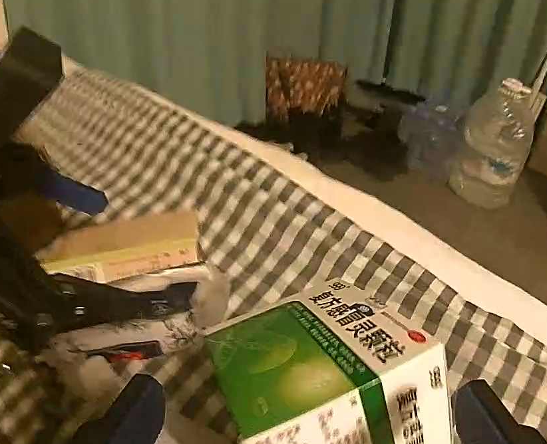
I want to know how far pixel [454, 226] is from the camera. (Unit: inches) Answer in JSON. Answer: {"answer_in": 49.2}
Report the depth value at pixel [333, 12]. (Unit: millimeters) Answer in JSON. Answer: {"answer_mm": 1641}
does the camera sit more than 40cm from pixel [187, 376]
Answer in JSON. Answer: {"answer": false}
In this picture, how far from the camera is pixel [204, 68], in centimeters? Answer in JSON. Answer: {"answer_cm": 122.3}
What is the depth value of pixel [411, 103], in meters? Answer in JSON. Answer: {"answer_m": 1.860}
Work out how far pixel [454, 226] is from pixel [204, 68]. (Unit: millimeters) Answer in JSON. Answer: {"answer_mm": 943}
